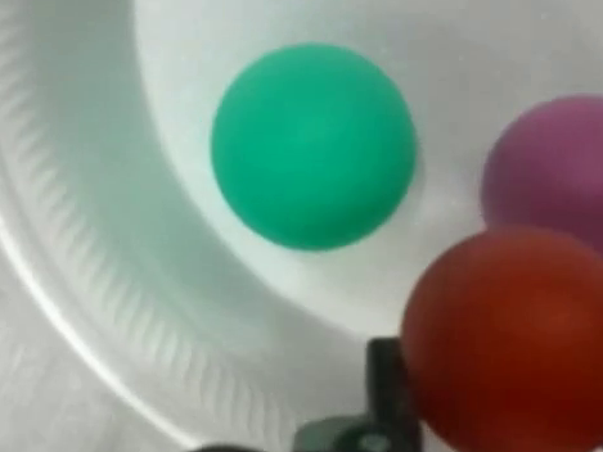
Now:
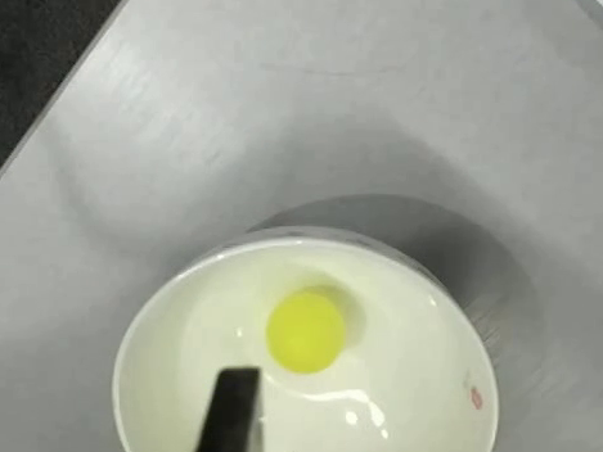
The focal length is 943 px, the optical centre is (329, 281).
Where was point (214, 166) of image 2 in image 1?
out of view
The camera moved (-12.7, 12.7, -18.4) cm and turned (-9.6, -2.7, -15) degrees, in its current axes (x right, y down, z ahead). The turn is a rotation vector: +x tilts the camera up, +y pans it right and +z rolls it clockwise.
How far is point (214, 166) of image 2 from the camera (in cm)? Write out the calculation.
Match in image 1: out of view, so can't triangulate
Depth by eye ≈ 45.9 cm
